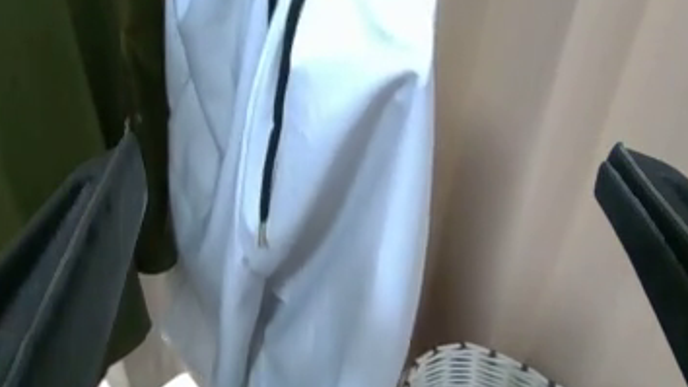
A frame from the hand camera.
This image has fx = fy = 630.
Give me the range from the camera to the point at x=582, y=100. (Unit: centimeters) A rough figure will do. 74 cm.
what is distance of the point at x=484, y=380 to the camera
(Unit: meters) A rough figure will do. 0.78 m.
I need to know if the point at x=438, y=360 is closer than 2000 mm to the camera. Yes.
